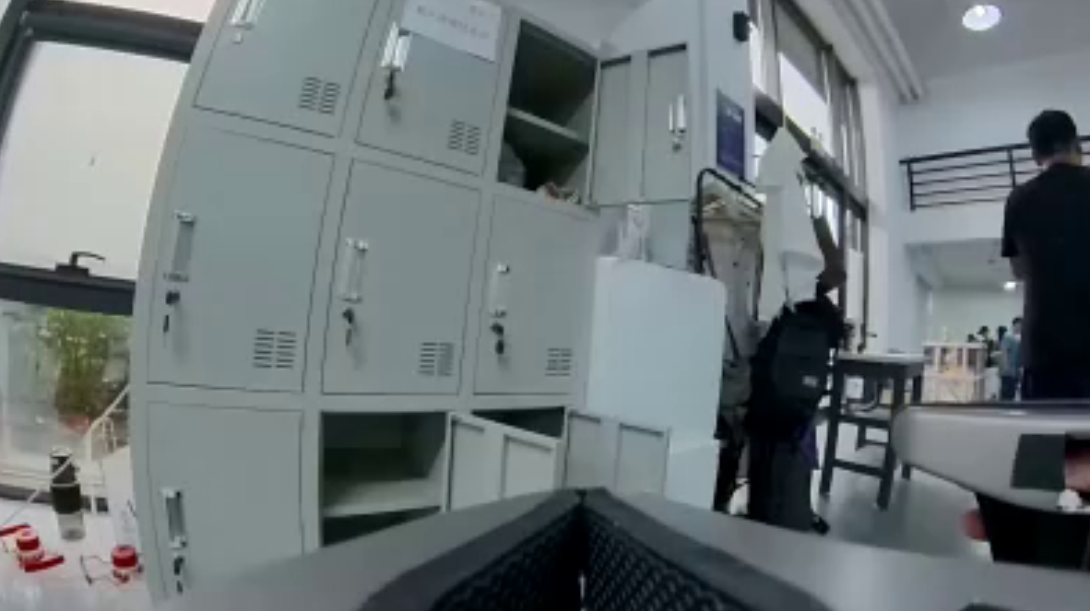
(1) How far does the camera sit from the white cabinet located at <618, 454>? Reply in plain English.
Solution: In this image, the depth of the white cabinet located at <618, 454> is roughly 89.5cm.
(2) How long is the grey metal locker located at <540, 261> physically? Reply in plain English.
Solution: In the real world, the longest dimension of the grey metal locker located at <540, 261> is about 42.6cm.
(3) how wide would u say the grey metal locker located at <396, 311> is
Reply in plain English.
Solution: Measured across, the grey metal locker located at <396, 311> comes to 25.0cm.
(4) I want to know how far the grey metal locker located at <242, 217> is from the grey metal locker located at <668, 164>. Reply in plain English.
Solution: The distance of the grey metal locker located at <242, 217> from the grey metal locker located at <668, 164> is about 85.7cm.
